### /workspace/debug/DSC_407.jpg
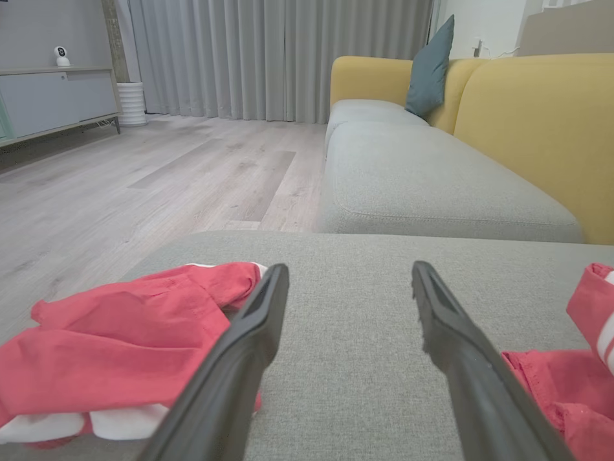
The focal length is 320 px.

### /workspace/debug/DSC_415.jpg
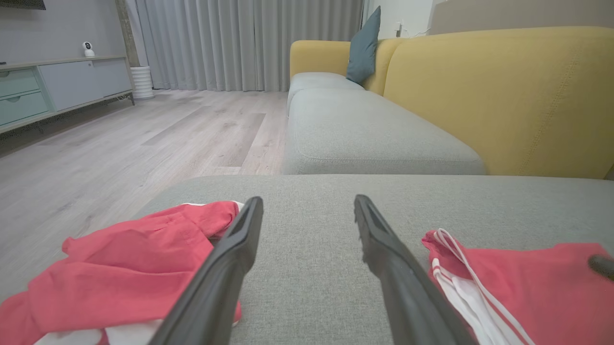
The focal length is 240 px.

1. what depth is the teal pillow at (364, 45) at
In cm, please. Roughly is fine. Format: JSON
{"estimate_cm": 169}
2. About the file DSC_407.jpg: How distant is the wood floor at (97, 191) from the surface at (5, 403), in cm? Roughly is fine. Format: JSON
{"estimate_cm": 168}
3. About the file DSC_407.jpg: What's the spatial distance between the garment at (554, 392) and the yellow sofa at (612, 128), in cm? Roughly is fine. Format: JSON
{"estimate_cm": 71}
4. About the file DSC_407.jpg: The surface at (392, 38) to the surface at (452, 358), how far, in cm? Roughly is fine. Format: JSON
{"estimate_cm": 388}
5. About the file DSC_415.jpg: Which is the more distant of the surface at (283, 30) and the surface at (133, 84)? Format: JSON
{"estimate": "surface at (283, 30)"}
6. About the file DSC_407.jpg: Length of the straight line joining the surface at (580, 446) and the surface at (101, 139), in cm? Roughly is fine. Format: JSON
{"estimate_cm": 314}
